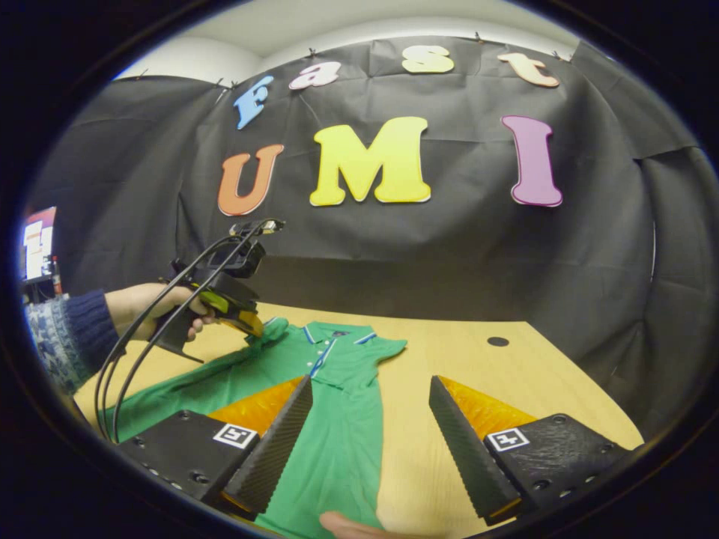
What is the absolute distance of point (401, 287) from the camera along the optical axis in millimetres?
639

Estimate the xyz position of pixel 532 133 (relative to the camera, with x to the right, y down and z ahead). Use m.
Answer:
(0.460, -0.434, 0.415)

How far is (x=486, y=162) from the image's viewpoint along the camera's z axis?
0.49 meters

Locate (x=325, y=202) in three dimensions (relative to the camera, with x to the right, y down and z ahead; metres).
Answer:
(-0.101, -0.221, 0.669)

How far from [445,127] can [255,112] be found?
2.622ft

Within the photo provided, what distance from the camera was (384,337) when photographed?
1.758ft

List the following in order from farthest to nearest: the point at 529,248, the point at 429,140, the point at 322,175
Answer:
the point at 322,175
the point at 429,140
the point at 529,248

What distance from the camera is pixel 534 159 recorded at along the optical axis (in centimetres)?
42.9

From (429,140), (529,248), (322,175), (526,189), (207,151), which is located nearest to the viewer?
(526,189)

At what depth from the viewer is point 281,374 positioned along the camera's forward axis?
1.204ft

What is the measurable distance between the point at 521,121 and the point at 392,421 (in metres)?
0.84

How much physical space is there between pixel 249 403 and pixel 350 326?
0.49m

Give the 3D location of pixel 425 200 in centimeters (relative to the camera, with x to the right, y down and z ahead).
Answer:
(16.4, -20.2, 57.1)

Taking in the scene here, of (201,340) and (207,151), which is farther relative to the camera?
(207,151)

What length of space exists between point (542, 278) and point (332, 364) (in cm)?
57.4

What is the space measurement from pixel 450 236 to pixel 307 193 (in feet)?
1.44

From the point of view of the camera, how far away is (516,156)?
0.45m

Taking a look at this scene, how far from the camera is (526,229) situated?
0.49 metres

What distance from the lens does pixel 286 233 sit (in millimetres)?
707

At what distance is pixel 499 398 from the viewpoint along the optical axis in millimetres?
275

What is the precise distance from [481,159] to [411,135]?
21.2cm

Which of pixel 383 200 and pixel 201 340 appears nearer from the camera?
pixel 201 340

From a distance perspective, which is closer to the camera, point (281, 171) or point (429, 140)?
point (429, 140)
